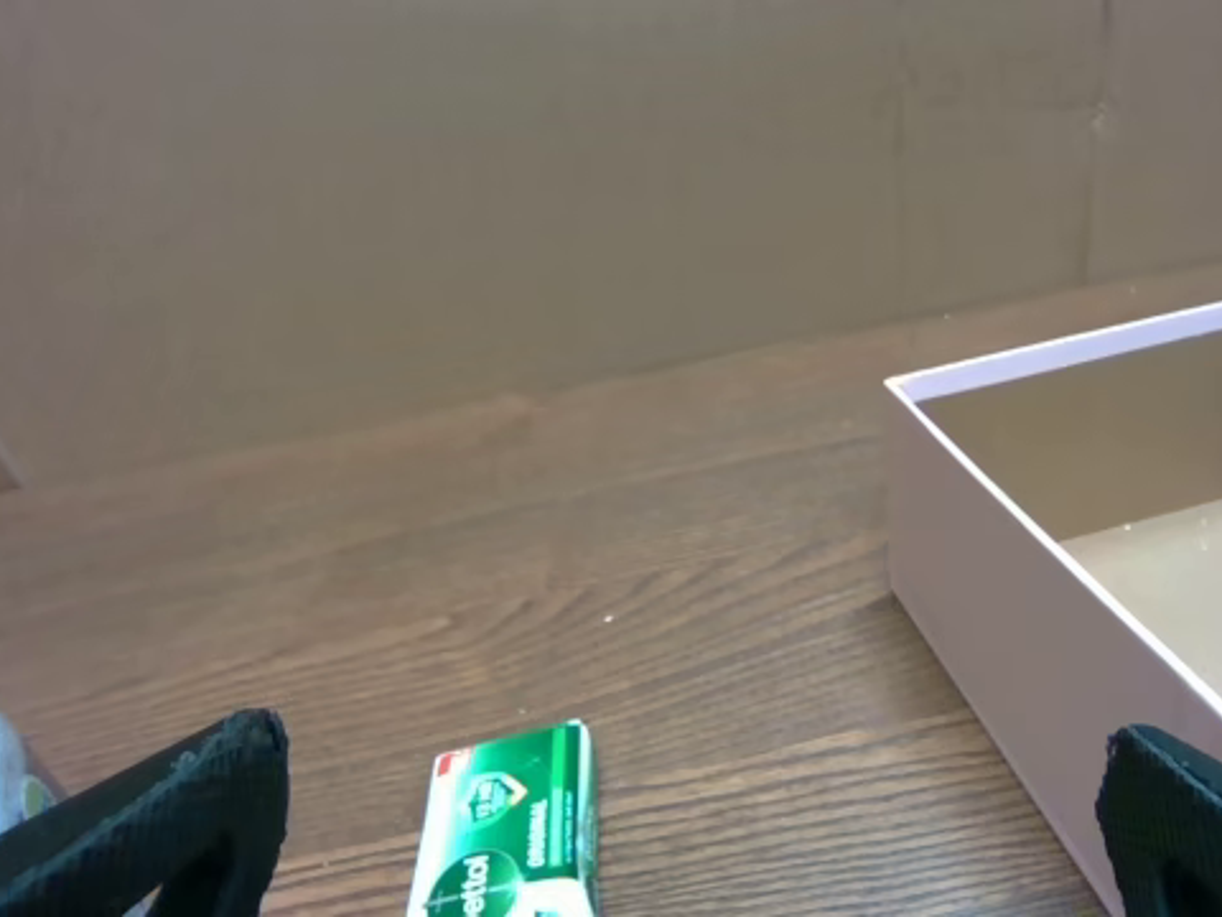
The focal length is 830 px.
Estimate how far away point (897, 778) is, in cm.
28.3
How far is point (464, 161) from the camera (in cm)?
52.6
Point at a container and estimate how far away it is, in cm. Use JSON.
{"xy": [1200, 485], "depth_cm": 36.6}
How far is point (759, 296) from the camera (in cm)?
60.3
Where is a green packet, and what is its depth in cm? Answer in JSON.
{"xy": [510, 824], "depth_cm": 25.6}
